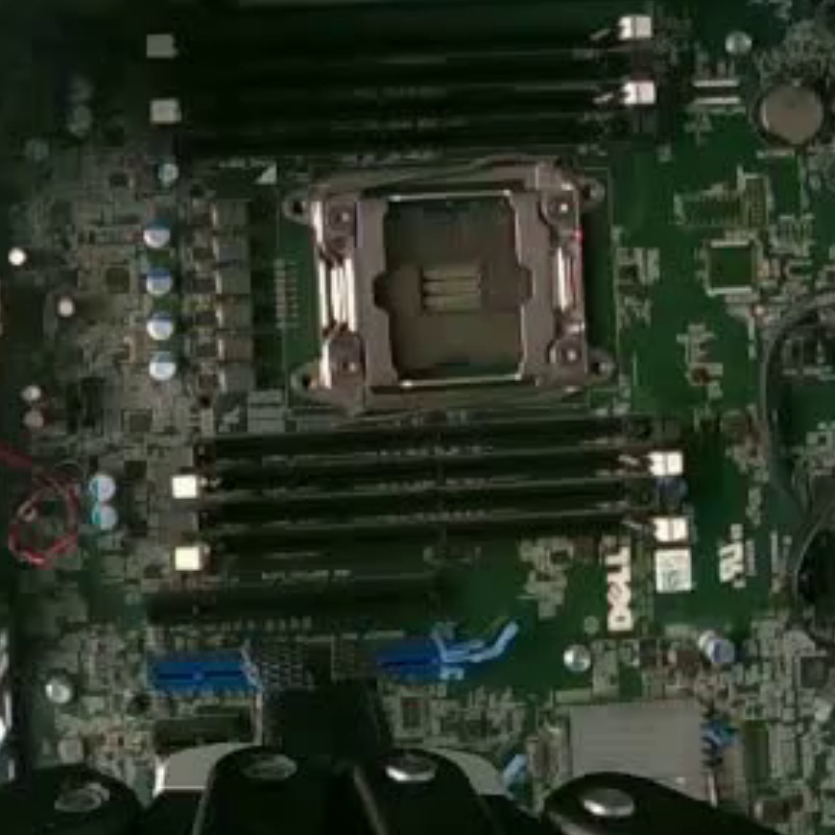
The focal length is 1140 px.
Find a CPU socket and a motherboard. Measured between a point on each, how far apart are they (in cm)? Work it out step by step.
CPU socket: pixel (450, 263), depth ≈ 36.3 cm
Motherboard: pixel (349, 321), depth ≈ 35.7 cm
Difference across the image ≈ 3.7 cm
Depth difference = 36.3 - 35.7 = 0.6 cm
Straight-line distance = √(difference across the image² + depth difference²) = √(3.7² + 0.6²) = 3.7 cm
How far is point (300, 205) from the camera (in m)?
0.364
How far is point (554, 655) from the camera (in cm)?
36.4
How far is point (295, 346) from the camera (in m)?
0.363
